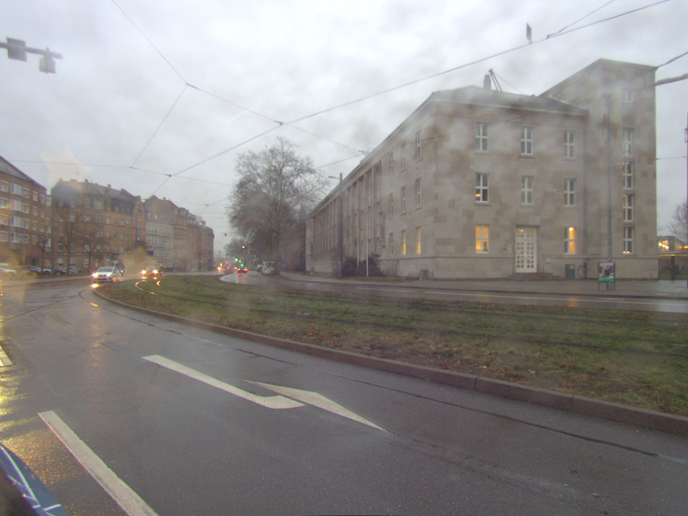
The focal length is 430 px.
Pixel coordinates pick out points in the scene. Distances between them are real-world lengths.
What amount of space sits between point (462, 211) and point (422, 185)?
3656 millimetres

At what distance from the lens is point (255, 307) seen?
48.6 ft

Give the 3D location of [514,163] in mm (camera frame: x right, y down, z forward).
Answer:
(12215, -6589, 30294)

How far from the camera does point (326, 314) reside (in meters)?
11.8

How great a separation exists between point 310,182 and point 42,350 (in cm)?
4914

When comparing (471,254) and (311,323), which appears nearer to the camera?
(311,323)

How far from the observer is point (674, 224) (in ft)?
224

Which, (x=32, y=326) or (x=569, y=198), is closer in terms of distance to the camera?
(x=32, y=326)

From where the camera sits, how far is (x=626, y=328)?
897cm

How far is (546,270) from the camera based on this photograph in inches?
1200

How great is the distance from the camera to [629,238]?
3071 cm

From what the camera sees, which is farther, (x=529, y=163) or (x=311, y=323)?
(x=529, y=163)

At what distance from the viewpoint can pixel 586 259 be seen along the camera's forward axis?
102ft

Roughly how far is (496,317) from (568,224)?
78.3 feet

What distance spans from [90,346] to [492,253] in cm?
2645

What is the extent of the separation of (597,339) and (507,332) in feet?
5.10

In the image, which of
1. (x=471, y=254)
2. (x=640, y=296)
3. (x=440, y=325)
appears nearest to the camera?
(x=440, y=325)

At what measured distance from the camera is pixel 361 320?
34.8 ft

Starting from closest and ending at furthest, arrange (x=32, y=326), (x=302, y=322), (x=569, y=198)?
(x=302, y=322)
(x=32, y=326)
(x=569, y=198)

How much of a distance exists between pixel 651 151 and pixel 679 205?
1902 inches

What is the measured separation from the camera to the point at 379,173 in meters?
42.6

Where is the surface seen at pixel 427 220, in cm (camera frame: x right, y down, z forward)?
(591, -254, 3007)

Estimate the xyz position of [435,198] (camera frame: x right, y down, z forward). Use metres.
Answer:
(6.21, -3.90, 28.92)
